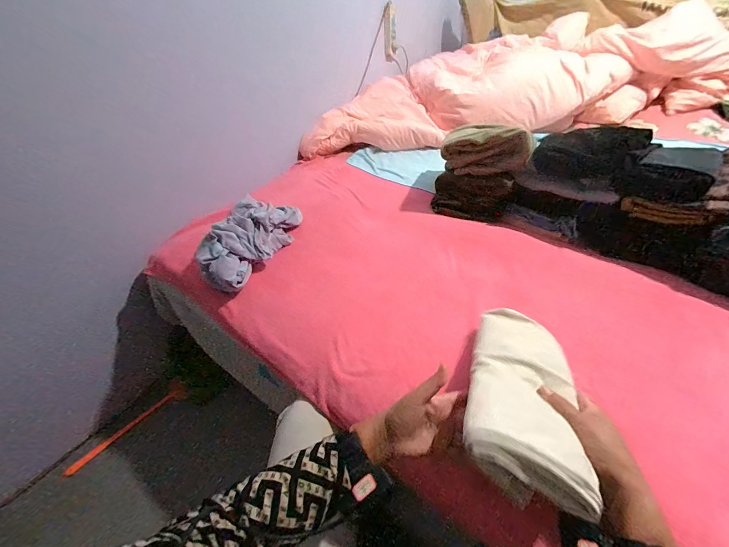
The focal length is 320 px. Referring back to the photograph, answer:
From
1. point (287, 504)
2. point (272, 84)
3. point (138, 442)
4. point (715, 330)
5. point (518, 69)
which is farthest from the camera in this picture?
point (272, 84)

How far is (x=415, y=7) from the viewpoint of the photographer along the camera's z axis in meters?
1.689

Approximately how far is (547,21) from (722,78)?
2.462 feet

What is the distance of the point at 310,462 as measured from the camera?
408 mm

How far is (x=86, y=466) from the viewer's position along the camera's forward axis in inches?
40.03

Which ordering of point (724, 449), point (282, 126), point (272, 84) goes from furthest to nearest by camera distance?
1. point (282, 126)
2. point (272, 84)
3. point (724, 449)

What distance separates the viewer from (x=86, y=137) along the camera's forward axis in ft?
1.833

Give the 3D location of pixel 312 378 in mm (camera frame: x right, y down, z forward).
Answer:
(-98, 196, 603)

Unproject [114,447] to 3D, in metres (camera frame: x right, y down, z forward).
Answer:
(-0.813, 0.565, 1.050)

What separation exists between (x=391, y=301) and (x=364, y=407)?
0.808 ft

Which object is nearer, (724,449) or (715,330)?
(724,449)

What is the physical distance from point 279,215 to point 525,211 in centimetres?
66.6

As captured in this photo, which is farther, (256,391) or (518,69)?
(518,69)

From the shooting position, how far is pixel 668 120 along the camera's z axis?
4.168ft

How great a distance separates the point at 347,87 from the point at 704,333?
1.642 m

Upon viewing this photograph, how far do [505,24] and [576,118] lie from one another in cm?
70.1

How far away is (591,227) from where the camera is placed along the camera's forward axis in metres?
0.773

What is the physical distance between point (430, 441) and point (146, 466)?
3.591ft

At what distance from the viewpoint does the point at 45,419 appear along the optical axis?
924 mm

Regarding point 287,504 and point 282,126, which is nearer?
point 287,504

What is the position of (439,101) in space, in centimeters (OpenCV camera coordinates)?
(30.3, -69.4, 130.0)

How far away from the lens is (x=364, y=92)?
4.622 ft

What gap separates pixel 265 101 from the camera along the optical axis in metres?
1.374
